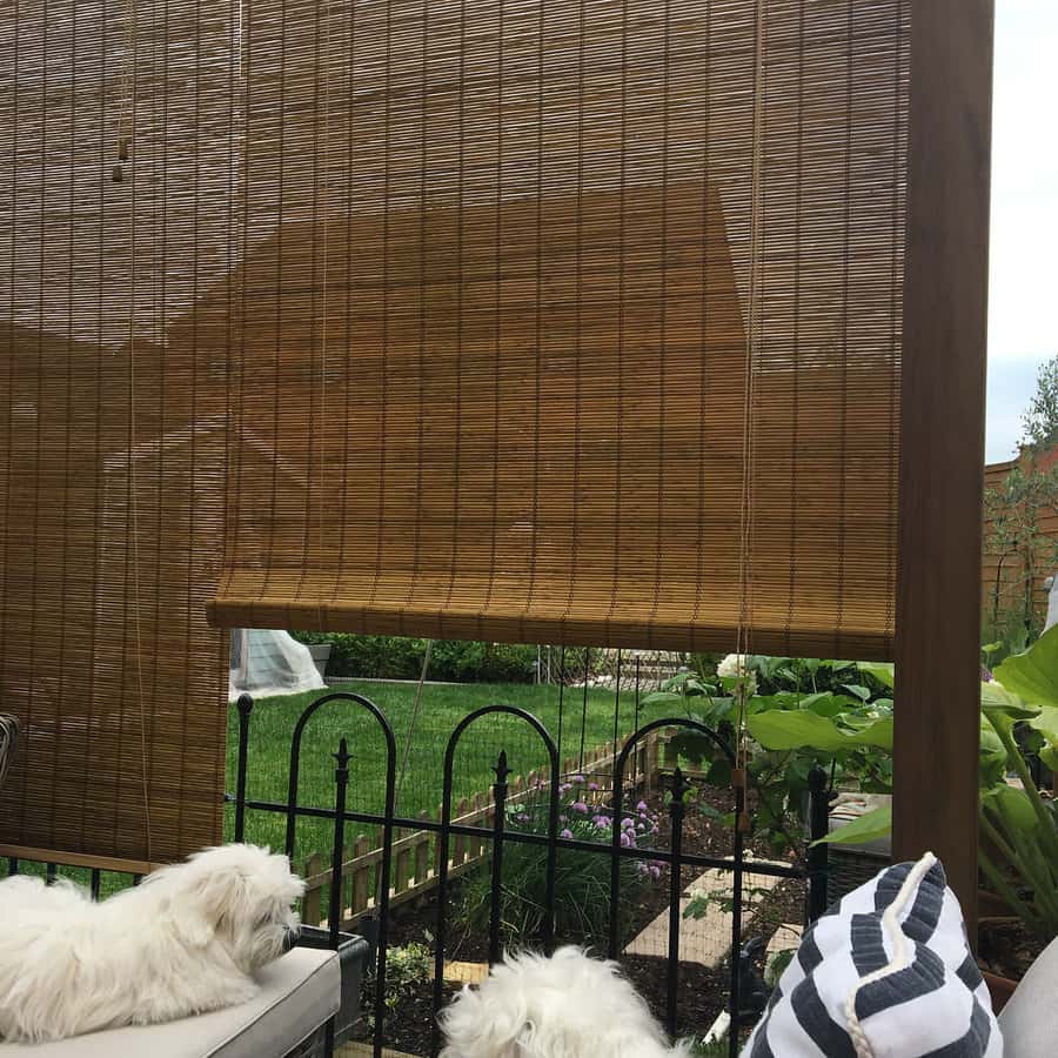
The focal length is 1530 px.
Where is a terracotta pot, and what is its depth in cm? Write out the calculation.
Pixel: (990, 978)
Endpoints: (989, 894), (998, 1012)
Apparent size = √((998 - 989)² + (1012 - 894)²) = 118 px
Physical size ≈ 27.1 cm
Distance = focal length × physical size / apparent size = 1530 × 27.1 / 118 = 351.4 cm
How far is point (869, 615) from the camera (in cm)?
370.3
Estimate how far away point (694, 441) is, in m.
3.829
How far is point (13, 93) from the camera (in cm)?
434.0
